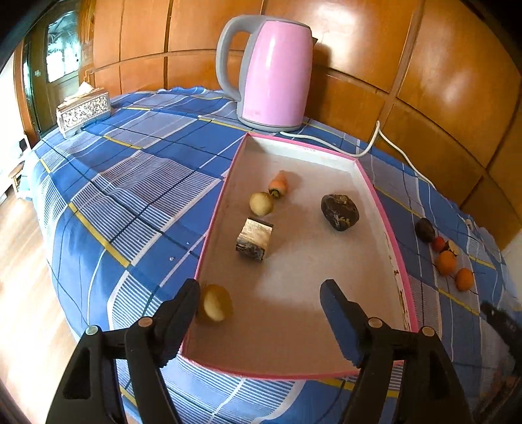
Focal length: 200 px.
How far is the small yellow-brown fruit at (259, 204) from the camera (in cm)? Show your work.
Real size: about 2.3 cm
Edge pixels: (249, 204), (273, 204)
Size in pixels = 273 - 249 = 24 px
Depth = focal length * real size / size in pixels = 200 * 2.3 / 24 = 19.2 cm
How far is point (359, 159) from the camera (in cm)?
35.7
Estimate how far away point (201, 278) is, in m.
0.135
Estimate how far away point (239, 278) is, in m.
0.160
